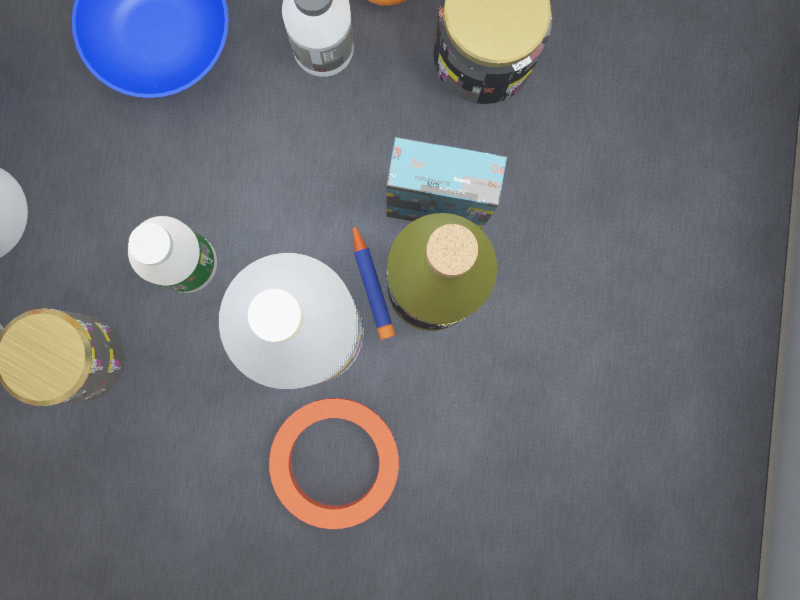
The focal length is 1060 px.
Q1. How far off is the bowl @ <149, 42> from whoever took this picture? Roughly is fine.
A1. about 93 cm

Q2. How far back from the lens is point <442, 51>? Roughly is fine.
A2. about 86 cm

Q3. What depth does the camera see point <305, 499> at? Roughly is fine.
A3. about 88 cm

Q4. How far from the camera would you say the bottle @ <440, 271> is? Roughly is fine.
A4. about 62 cm

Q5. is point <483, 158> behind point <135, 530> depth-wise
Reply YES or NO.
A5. NO

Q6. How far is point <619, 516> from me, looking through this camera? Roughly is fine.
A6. about 91 cm

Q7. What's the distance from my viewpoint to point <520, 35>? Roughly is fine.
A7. about 81 cm

